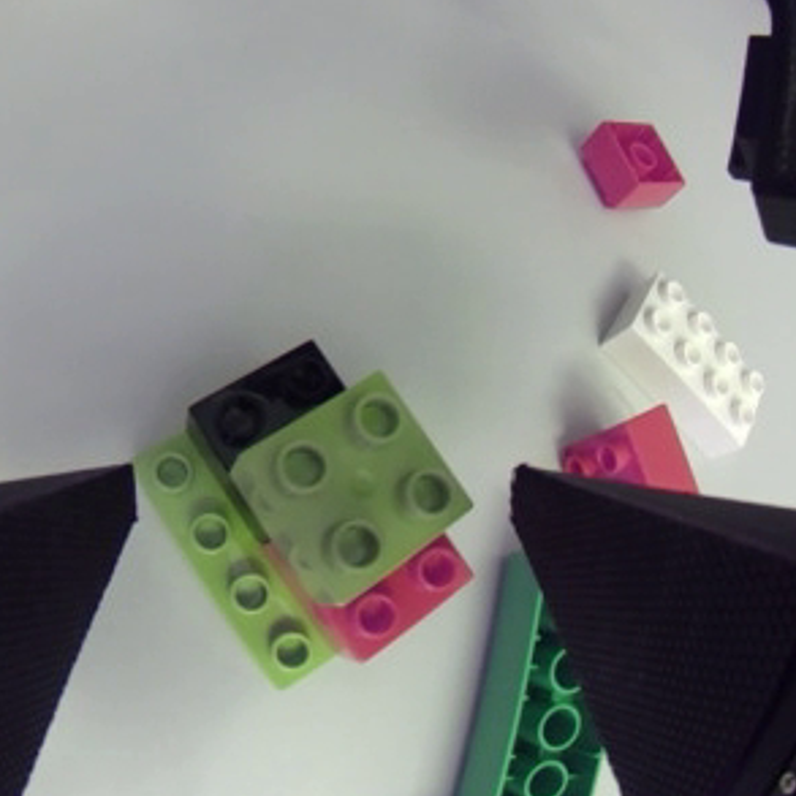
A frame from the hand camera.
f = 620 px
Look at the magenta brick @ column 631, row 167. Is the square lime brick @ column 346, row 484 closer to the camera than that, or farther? Closer
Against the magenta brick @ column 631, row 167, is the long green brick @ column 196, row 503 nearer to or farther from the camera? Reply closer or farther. Closer
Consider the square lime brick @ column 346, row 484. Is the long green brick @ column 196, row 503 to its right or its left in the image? Left
